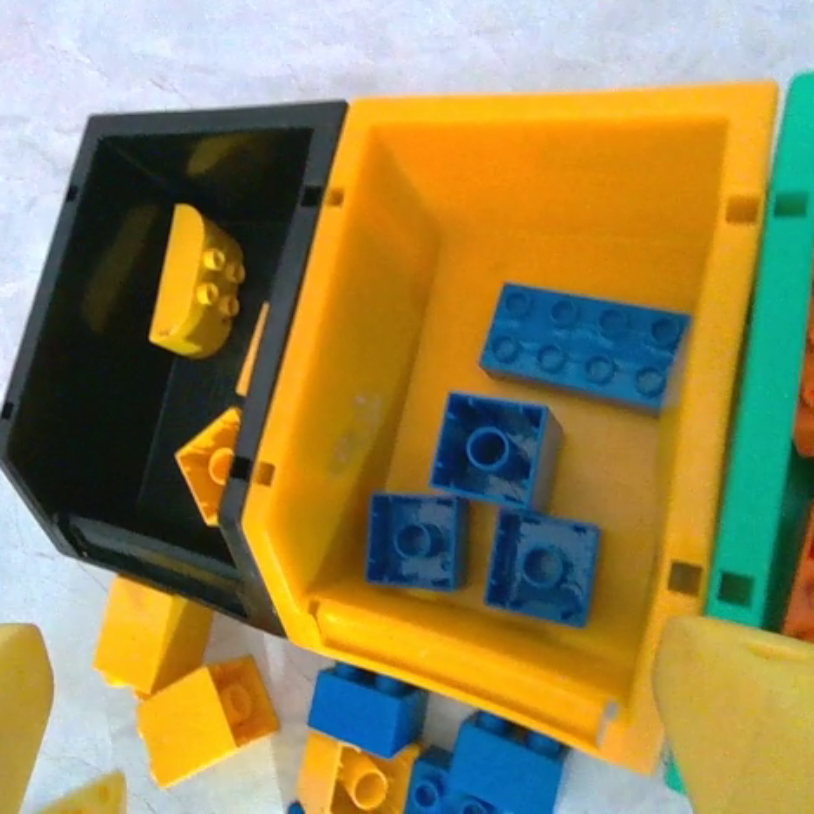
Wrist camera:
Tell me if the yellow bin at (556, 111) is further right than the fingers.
Yes
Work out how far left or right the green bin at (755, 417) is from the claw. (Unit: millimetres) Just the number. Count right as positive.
91
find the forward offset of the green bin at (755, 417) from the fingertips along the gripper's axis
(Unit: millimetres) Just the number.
66
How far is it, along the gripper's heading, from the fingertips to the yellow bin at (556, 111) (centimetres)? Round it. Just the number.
14
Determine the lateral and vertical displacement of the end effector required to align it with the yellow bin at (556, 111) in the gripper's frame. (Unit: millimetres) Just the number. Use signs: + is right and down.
58, -61
